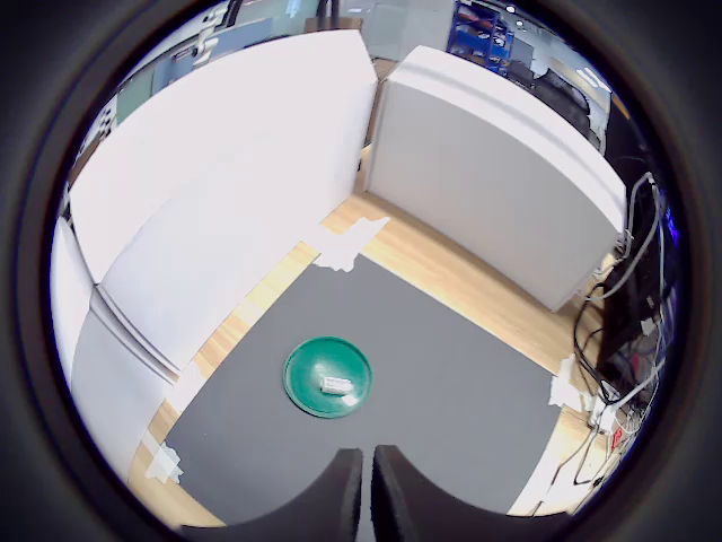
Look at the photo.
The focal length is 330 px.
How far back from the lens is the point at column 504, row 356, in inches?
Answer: 13
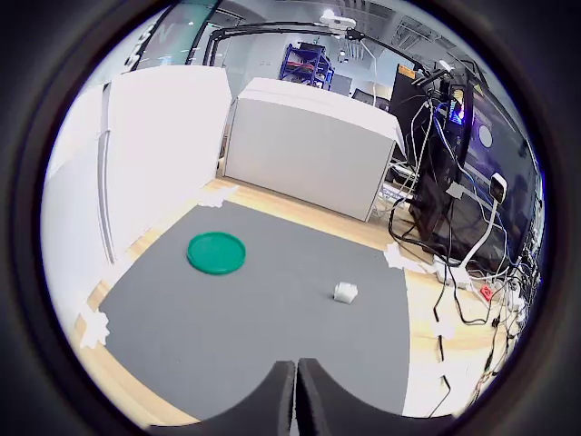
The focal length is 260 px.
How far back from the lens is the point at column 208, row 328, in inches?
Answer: 10
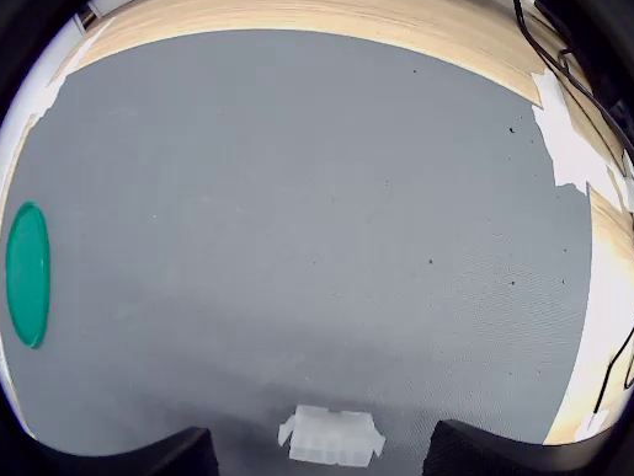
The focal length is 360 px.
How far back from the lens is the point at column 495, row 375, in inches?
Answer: 4
